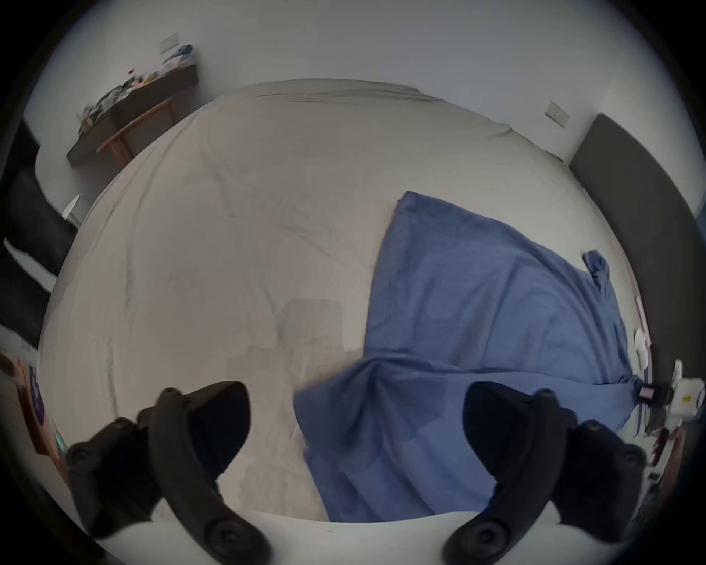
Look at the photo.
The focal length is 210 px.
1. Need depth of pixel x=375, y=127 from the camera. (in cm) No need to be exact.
Approx. 41 cm
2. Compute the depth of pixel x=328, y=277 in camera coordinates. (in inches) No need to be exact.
Approx. 8 in
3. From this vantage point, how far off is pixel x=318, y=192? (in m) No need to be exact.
Approx. 0.27 m
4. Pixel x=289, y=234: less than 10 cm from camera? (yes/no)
No
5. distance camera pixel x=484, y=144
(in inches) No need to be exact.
Approx. 20 in
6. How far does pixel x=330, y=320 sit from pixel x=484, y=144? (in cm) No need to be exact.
Approx. 75 cm
